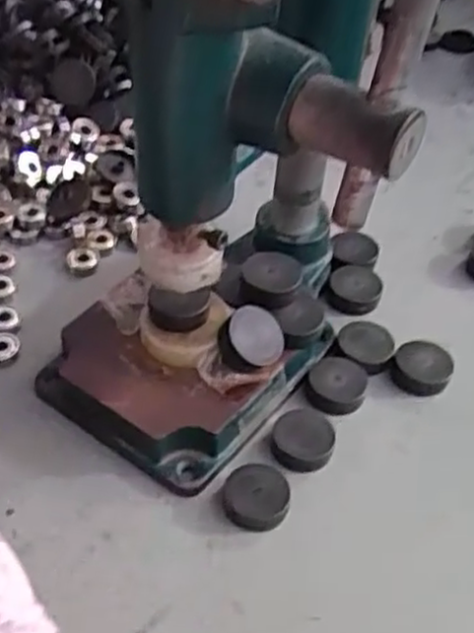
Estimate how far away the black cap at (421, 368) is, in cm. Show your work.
Edges: (389, 369), (454, 368)
True size ≈ 3.8 cm
Size in pixels = √((454 - 389)² + (369 - 368)²) = 65 px
Focal length ≈ 740 px
Depth = focal length · true size / size in pixels = 740 · 3.8 / 65 = 43.3 cm
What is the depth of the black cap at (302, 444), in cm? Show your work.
Edges: (269, 440), (335, 440)
True size ≈ 3.5 cm
Size in pixels = 335 - 269 = 66 px
Depth = focal length · true size / size in pixels = 740 · 3.5 / 66 = 39.2 cm
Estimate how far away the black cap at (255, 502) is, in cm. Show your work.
Edges: (220, 497), (290, 497)
True size ≈ 3.5 cm
Size in pixels = 290 - 220 = 70 px
Depth = focal length · true size / size in pixels = 740 · 3.5 / 70 = 37.0 cm
